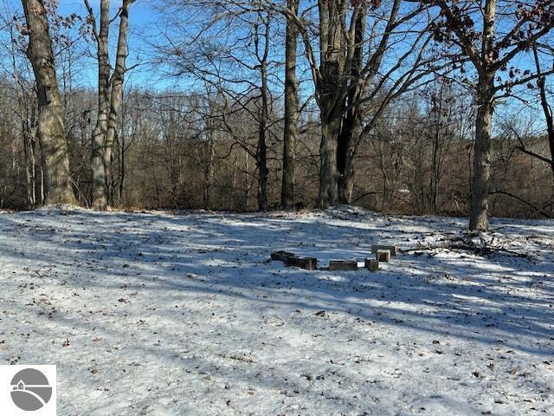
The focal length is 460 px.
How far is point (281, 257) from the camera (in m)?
6.73
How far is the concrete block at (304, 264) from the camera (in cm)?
630.9
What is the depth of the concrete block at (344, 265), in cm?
623.4
